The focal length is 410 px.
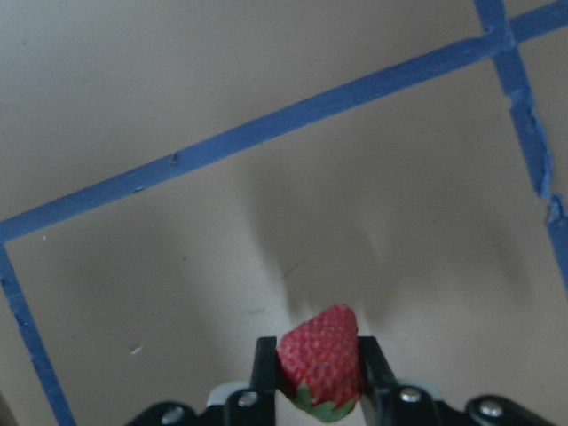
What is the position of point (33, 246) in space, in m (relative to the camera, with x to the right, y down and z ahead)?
(-0.116, 0.015, 0.190)

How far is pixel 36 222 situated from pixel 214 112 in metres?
0.097

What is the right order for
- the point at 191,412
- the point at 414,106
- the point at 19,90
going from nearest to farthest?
the point at 191,412, the point at 414,106, the point at 19,90

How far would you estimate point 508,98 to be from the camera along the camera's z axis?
157mm

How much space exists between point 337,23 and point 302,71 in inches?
0.89

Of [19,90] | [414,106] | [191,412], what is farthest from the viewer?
[19,90]

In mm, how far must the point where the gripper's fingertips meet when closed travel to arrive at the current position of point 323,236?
50

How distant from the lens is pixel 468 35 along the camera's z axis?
156 millimetres

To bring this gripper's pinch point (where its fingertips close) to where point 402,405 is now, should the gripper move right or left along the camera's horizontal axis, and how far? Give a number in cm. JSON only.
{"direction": "right", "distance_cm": 1.9}

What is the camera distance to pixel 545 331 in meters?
0.165

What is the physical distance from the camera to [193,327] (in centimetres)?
18.4

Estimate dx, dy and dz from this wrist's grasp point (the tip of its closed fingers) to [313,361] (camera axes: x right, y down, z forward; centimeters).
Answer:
(-0.3, -1.0, -2.6)

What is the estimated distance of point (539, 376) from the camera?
6.57 inches

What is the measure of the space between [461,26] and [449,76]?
0.063ft

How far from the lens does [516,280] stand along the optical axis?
0.164m

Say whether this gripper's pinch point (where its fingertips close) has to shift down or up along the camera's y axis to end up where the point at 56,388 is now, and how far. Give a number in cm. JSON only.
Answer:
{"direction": "down", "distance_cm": 2.6}

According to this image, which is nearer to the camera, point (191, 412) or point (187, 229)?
point (191, 412)

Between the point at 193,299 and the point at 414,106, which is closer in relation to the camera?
the point at 414,106

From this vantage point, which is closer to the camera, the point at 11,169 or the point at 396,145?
the point at 396,145

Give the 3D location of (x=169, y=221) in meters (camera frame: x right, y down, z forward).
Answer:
(-0.051, 0.003, 0.180)

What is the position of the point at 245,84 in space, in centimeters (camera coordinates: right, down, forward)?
(-1.6, -5.3, 16.9)

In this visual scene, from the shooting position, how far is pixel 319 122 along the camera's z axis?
16.7cm

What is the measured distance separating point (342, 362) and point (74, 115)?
15.1cm

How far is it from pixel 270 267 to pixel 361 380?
60 millimetres

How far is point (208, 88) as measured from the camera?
171mm

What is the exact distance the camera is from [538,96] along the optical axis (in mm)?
156

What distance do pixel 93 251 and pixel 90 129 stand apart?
54 mm
